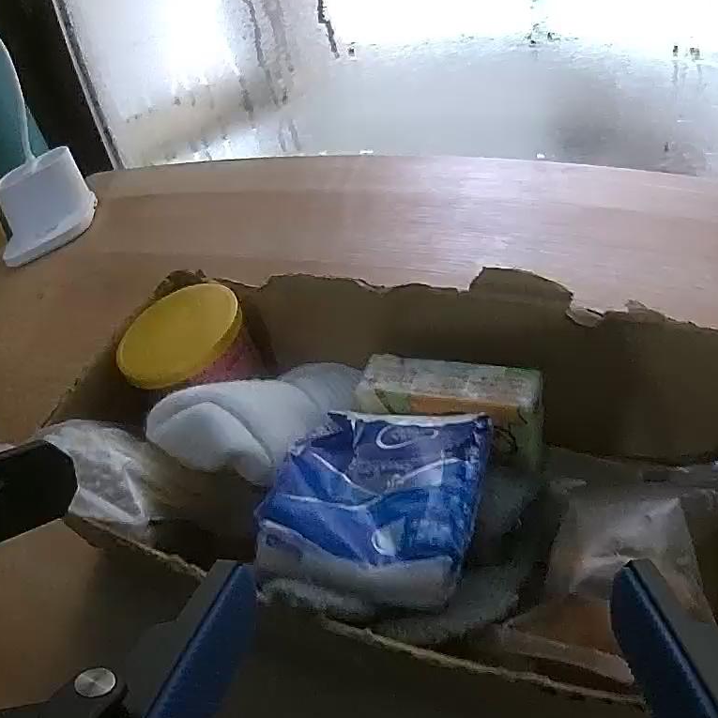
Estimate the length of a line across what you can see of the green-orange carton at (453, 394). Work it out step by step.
Real size ≈ 6.7 cm
Edges: (366, 365), (543, 424)
Size in the image = √((543 - 366)² + (424 - 365)²) = 187 px
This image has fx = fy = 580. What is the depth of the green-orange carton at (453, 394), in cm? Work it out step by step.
Depth = focal length · real size / size in the image = 580 · 6.7 / 187 = 20.8 cm
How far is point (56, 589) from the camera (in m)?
0.215
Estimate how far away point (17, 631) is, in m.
0.201
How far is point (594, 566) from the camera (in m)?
0.150
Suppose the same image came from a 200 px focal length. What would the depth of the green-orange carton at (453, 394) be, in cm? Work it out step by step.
Depth = focal length · real size / size in the image = 200 · 6.7 / 187 = 7.2 cm
